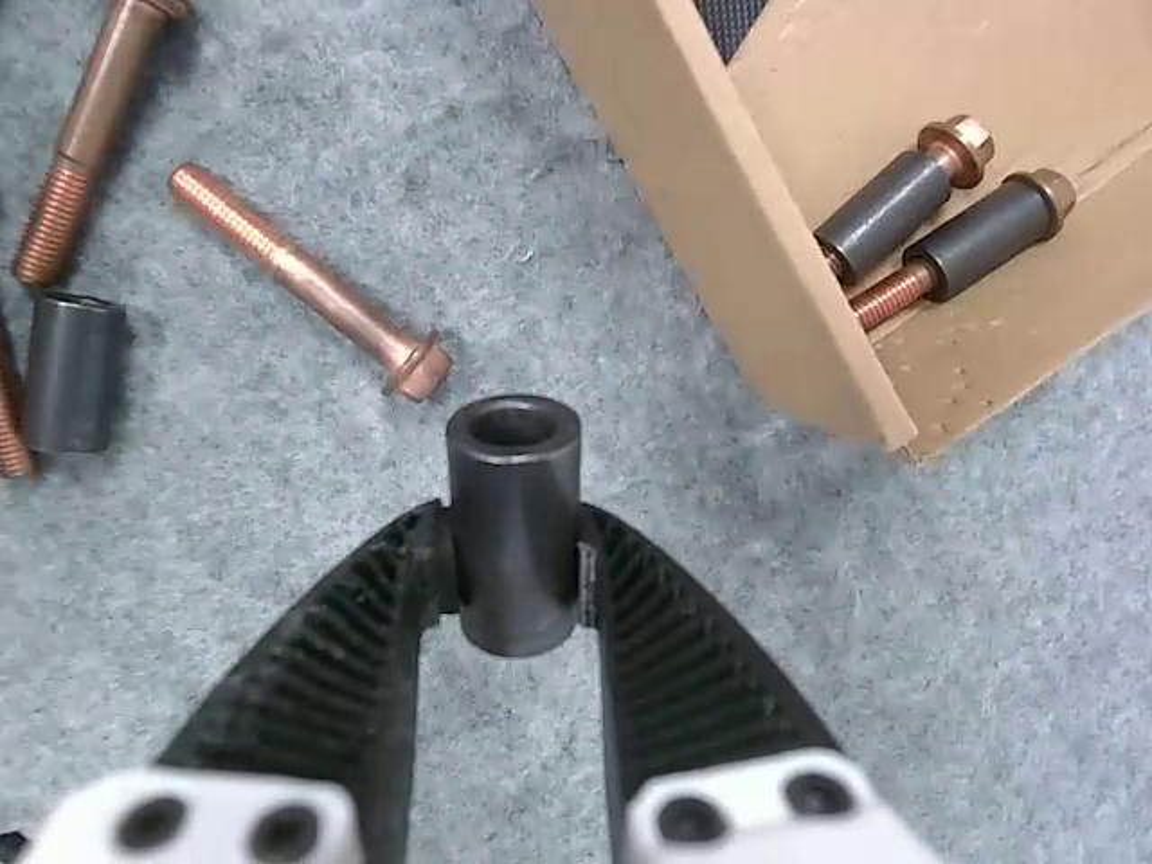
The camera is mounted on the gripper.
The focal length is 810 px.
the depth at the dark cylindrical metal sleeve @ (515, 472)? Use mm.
115mm
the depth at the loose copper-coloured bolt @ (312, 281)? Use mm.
190mm
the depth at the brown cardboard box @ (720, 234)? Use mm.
174mm
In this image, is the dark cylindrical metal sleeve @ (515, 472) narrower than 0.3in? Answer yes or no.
no
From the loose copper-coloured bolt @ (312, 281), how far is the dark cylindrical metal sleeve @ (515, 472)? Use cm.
9.9cm
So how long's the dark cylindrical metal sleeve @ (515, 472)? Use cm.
4.2cm
